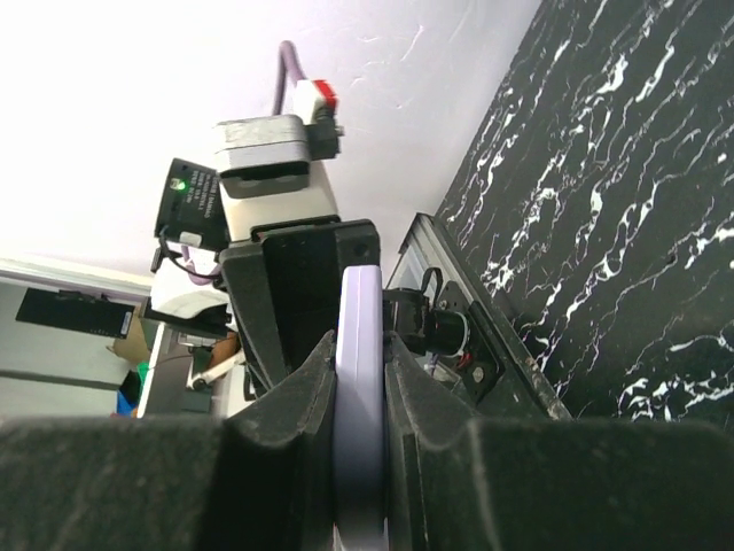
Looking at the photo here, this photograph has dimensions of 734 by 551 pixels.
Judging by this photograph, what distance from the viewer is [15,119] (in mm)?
669

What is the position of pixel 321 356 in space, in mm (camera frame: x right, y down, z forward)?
(-12, 20, 116)

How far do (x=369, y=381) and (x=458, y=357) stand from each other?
1.828 feet

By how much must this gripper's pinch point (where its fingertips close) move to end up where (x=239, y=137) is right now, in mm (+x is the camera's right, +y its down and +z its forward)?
(-55, -82, 47)

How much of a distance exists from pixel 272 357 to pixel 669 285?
33.8 centimetres

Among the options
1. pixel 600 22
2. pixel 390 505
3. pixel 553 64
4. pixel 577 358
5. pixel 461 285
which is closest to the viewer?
pixel 390 505

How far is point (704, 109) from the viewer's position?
0.38 metres

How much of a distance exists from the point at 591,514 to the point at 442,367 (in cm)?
66.7

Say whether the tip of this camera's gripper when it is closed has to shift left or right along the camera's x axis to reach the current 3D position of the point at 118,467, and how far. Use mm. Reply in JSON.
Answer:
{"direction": "left", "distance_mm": 16}

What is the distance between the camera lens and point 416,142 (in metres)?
0.79

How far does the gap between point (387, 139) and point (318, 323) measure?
0.59 metres

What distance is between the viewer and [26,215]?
2.460 ft

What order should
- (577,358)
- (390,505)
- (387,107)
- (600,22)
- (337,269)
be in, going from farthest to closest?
(387,107) > (600,22) > (577,358) > (337,269) > (390,505)

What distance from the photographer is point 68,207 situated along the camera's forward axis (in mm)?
753

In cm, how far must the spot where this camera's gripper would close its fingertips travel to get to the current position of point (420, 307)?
43.7

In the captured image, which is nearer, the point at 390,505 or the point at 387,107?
the point at 390,505

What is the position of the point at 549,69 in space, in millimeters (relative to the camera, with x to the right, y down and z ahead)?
(241, -278, 590)

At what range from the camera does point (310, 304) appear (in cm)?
25.1

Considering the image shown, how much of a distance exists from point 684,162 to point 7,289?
391.6 cm

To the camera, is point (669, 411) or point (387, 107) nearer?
point (669, 411)

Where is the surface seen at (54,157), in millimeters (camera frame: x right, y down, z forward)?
(-498, -194, 706)

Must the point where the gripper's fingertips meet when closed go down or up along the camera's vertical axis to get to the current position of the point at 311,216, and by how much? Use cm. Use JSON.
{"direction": "up", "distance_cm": 5.4}

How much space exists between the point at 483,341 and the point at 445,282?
6.31 inches

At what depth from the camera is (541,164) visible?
56.6 centimetres

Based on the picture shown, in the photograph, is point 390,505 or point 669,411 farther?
point 669,411

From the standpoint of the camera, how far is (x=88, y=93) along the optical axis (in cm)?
66.5

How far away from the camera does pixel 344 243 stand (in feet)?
0.75
